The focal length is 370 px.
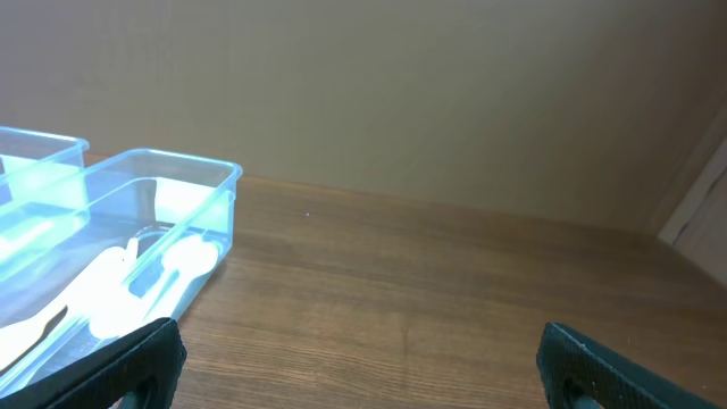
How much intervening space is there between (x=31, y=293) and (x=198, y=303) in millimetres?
144

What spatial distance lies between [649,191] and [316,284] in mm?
597

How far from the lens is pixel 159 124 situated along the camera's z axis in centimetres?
59.6

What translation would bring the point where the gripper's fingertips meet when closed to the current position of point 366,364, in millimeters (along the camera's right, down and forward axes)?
(6, 104, 221)

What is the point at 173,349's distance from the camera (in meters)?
0.091

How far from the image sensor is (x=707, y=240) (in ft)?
1.920

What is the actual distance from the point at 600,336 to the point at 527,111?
0.337 metres

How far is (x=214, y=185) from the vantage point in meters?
0.420

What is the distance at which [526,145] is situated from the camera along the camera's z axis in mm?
596

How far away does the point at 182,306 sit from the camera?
332 mm

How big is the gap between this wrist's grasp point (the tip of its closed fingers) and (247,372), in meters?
0.238

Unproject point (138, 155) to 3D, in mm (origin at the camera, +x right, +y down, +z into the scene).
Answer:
(-244, -53, 403)

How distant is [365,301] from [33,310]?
0.295m

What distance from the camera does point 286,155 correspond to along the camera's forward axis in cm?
61.5

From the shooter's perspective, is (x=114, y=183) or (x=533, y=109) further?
(x=533, y=109)

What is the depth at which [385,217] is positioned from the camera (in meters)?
0.570

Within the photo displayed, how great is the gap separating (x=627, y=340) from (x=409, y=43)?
0.457 meters

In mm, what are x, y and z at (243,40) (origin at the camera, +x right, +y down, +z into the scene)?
(-170, -237, 535)

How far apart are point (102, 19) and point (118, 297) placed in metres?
0.496

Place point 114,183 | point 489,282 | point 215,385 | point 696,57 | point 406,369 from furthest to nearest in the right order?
point 696,57
point 489,282
point 114,183
point 406,369
point 215,385

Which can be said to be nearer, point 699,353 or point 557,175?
point 699,353

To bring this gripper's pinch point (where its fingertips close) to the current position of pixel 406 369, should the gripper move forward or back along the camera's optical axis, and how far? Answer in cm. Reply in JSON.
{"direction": "forward", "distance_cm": 22.2}

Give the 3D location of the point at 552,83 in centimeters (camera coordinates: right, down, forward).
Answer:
(29.0, -18.0, 55.1)

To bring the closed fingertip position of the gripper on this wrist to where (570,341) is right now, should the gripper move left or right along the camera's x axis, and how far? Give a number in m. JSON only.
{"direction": "right", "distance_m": 0.047}

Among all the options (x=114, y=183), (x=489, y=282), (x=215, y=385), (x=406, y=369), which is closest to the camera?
(x=215, y=385)

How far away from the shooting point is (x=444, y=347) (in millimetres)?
347

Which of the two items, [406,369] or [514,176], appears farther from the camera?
[514,176]
